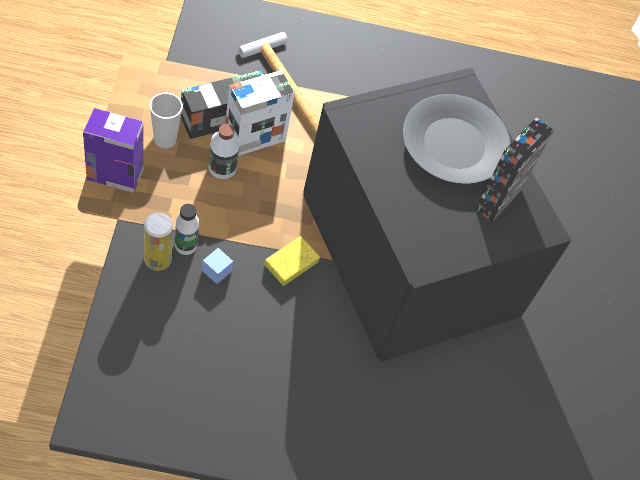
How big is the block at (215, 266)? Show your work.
Real size ≈ 5.2 cm
Edge pixels: (207, 275), (226, 256)
Size in pixels = √((226 − 207)² + (275 − 256)²) = 27 px
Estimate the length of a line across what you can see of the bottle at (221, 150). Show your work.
Real size ≈ 5.3 cm
Edge pixels: (210, 149), (237, 153)
Size in pixels = √((237 − 210)² + (153 − 149)²) = 27 px
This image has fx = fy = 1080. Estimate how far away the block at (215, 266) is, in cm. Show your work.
Depth = focal length × real size ÷ size in pixels = 1080 × 5.2 ÷ 27 = 208.0 cm
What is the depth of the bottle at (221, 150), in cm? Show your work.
Depth = focal length × real size ÷ size in pixels = 1080 × 5.3 ÷ 27 = 212.0 cm
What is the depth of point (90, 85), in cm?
319.3
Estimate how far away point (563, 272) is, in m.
2.220
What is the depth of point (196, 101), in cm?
219.9
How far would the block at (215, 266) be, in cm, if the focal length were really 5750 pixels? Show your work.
Depth = focal length × real size ÷ size in pixels = 5750 × 5.2 ÷ 27 = 1107.4 cm
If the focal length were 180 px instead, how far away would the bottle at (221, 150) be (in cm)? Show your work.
Depth = focal length × real size ÷ size in pixels = 180 × 5.3 ÷ 27 = 35.3 cm
